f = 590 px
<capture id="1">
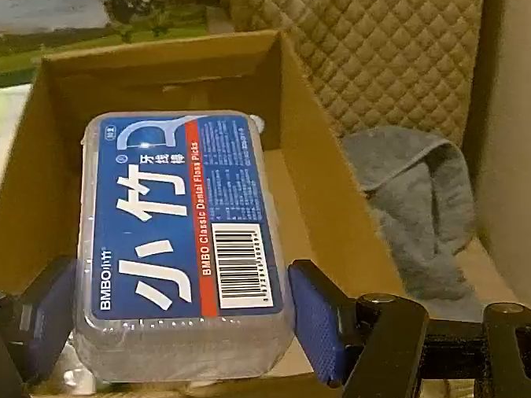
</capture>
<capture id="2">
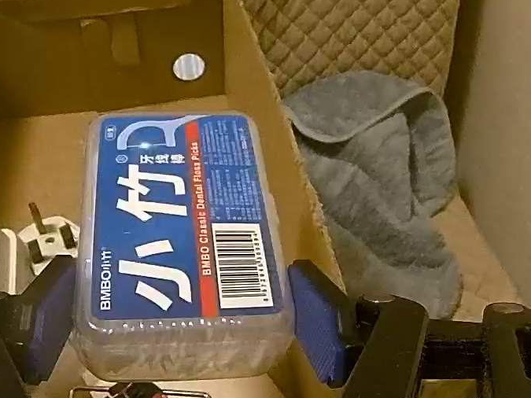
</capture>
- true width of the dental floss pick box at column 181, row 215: 4.7 cm
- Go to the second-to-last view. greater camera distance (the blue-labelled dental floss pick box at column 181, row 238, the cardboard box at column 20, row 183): the cardboard box
